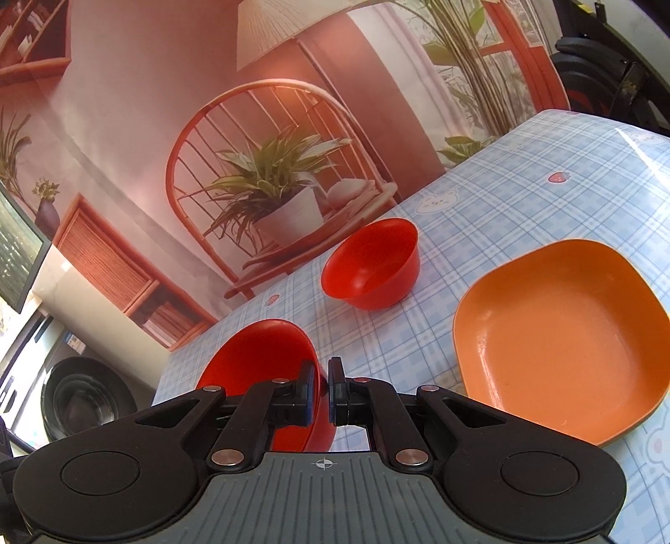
Does the gap between the lens and the red bowl near (256,356) exceed 0.1 m?
Yes
Where in the image do you see a washing machine, and how far from the camera (in meters)?
(88,402), 1.094 m
Is there an orange square plate in this image?
Yes
